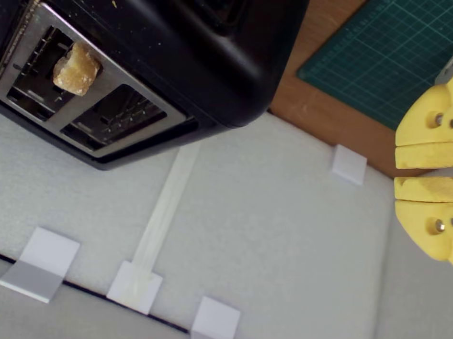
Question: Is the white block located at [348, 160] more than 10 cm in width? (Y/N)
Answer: N

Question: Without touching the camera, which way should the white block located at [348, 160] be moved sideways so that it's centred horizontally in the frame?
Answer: left

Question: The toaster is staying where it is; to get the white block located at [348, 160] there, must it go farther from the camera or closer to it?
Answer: closer

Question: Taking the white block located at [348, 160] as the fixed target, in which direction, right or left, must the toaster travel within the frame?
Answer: right

